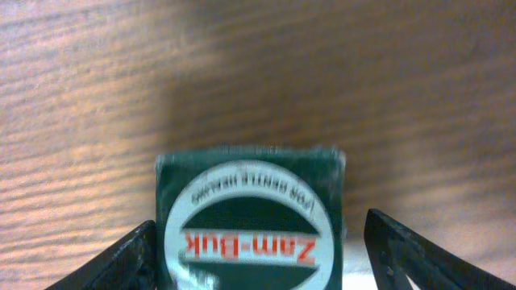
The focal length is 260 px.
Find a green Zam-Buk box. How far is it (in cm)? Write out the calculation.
Pixel: (250, 212)
Edges: (156, 218), (342, 218)
Span in pixels = 342 - 156 = 186 px
Actual span ≈ 5.5 cm
Distance from the camera = focal length × actual span / span in pixels = 260 × 5.5 / 186 = 7.7 cm
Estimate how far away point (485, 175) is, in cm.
10.2
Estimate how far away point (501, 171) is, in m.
0.101
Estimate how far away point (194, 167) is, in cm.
7.7
